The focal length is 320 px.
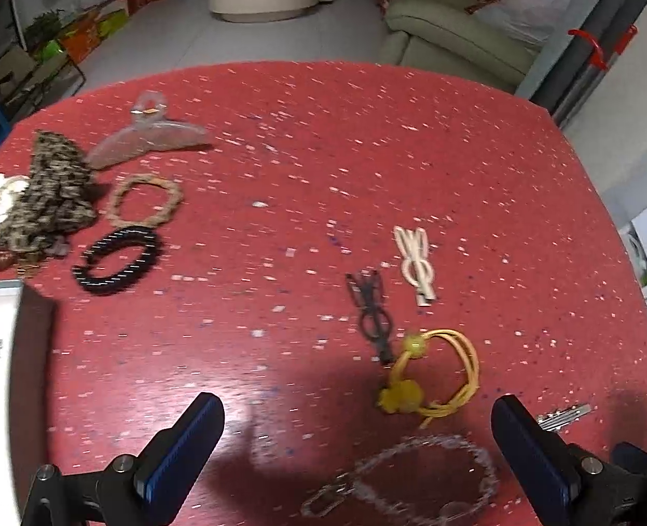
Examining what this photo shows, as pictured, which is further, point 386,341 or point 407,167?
point 407,167

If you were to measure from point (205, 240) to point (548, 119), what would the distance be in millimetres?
447

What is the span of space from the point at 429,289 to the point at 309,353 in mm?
80

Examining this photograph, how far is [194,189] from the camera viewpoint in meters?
0.208

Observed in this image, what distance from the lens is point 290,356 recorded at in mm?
160

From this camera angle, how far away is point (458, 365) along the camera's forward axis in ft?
0.540

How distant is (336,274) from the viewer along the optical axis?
0.185m

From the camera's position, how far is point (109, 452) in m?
0.123

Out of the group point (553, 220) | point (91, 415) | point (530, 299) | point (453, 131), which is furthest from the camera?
point (453, 131)

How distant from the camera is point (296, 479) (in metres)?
0.130

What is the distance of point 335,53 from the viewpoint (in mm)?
1434

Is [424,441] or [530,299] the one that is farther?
[530,299]

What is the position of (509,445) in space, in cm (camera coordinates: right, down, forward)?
(6.0, 5.8, 7.8)

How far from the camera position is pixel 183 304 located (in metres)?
0.168

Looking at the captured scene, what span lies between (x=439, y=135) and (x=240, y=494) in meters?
0.307

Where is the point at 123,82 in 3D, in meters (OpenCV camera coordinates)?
(-0.246, -0.225, 0.287)

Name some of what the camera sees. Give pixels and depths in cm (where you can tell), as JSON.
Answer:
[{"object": "clear beaded bracelet", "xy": [404, 479]}, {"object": "black clip", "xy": [372, 312], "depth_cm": 17.5}, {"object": "yellow hair tie", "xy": [435, 379]}, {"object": "red speckled counter", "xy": [299, 167], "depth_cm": 22.5}, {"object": "cream clip", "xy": [416, 266], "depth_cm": 18.9}]

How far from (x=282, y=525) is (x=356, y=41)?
6.694 ft
